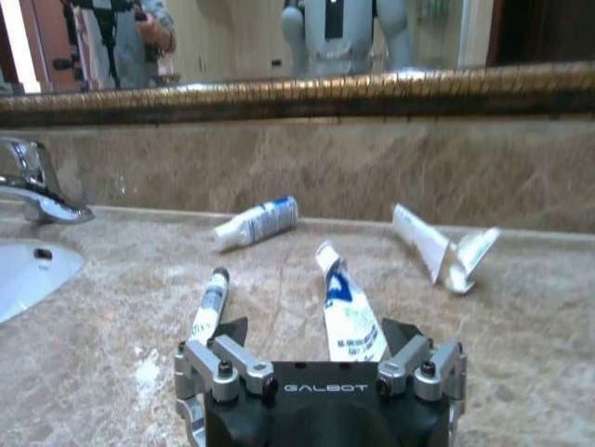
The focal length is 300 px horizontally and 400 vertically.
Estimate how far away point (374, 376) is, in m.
0.138
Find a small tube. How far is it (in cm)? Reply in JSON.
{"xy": [207, 318], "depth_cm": 28.6}
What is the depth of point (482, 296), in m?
0.328
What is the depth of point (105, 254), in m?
0.456
